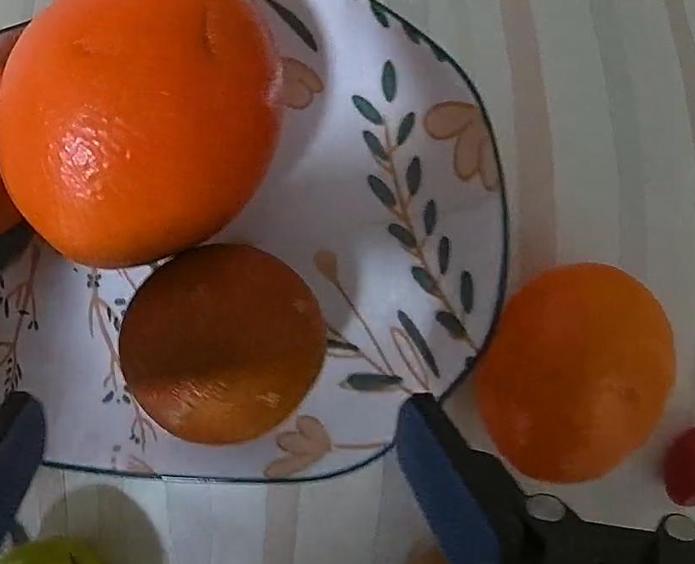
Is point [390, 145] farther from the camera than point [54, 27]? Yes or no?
Yes.

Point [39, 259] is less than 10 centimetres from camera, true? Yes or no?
No.

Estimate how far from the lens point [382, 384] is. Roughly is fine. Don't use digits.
Sixteen centimetres.

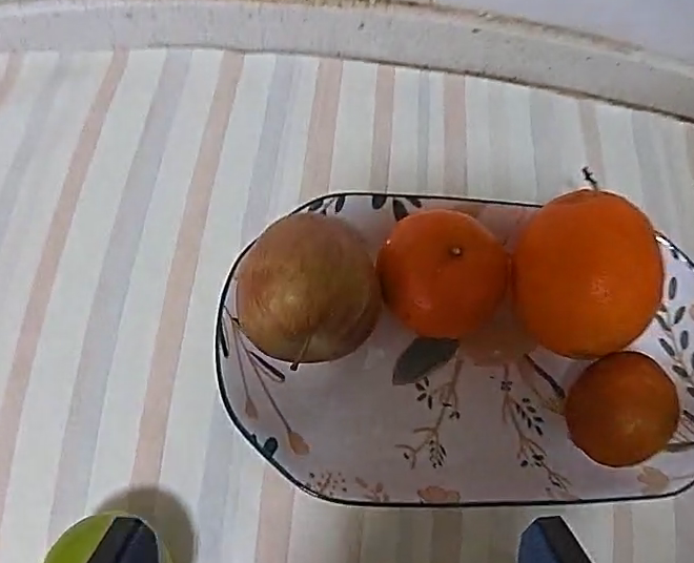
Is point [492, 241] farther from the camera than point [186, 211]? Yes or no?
No.

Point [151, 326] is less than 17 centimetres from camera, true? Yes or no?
No.

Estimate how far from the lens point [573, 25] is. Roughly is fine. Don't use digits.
Thirty-nine centimetres.

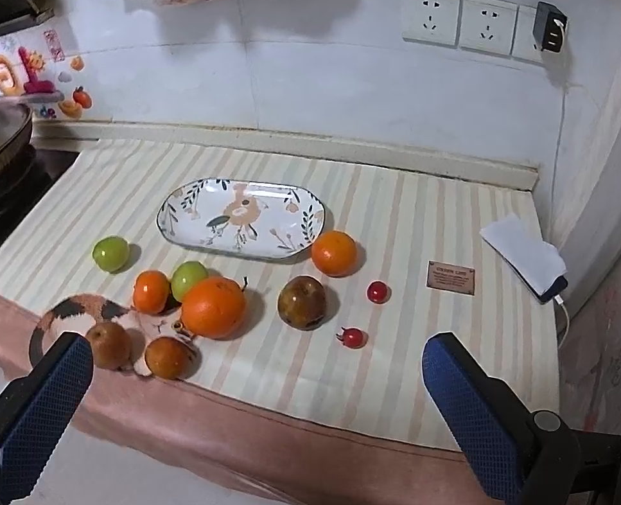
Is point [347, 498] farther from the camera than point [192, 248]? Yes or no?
No.

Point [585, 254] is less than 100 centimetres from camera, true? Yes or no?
Yes.

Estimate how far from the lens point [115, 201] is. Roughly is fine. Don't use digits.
Seventy-one centimetres.

